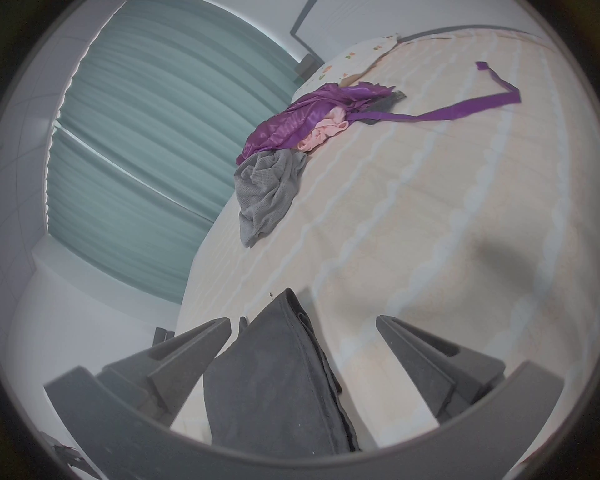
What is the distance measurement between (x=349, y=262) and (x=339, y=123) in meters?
0.32

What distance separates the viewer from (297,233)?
0.25 metres

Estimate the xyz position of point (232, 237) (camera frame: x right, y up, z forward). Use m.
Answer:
(-0.240, 0.013, 0.558)

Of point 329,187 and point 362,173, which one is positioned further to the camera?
point 329,187

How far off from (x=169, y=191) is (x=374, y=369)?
180.9 centimetres

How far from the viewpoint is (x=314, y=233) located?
0.22 meters

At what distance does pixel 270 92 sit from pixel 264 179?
4.534 ft

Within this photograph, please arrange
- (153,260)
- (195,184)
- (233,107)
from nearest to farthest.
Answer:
1. (233,107)
2. (195,184)
3. (153,260)

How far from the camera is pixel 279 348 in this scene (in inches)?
6.20

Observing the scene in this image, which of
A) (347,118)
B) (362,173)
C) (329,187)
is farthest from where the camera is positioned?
(347,118)

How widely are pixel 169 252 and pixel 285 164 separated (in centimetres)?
200.0

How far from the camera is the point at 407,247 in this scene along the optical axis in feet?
0.40

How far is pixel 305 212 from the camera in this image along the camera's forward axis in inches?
10.45

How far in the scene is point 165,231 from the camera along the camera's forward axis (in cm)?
144.7

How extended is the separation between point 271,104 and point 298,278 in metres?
1.54

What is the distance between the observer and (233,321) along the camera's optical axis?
0.947ft

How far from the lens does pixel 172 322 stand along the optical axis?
71.12 inches

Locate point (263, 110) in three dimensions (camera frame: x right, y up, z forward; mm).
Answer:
(-309, 1106, 1132)

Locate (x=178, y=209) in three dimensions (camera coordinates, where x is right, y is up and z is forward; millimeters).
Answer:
(-1209, 309, 1370)

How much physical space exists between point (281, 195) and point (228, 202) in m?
0.97

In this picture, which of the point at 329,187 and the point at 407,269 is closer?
the point at 407,269

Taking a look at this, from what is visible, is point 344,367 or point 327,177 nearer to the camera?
point 344,367

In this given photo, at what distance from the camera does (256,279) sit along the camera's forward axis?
28.8 cm
